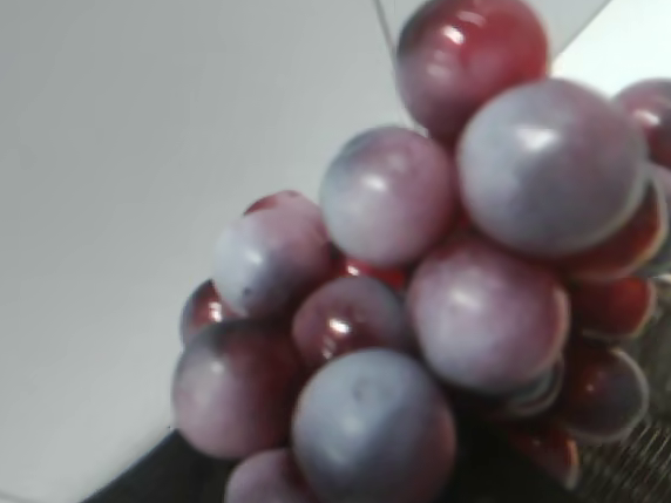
real distance point (409, 198) to point (583, 60): 0.505m.
range to point (409, 198): 0.074m.
point (583, 60) camera distance: 0.507m.
viewer distance to point (222, 117): 0.454m.
point (35, 151) camera range: 0.376m.
camera depth of point (49, 96): 0.364m.
